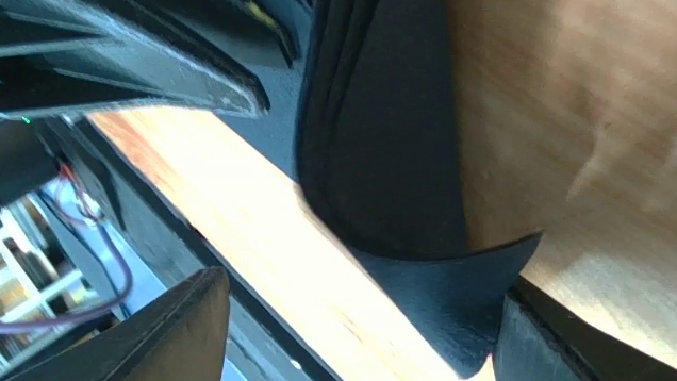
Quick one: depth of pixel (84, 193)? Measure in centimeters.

56.5

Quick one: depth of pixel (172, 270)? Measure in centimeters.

50.0

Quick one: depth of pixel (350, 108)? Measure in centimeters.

13.3

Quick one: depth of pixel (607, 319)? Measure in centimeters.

14.6

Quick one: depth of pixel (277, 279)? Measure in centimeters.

32.4

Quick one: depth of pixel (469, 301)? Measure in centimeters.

13.7

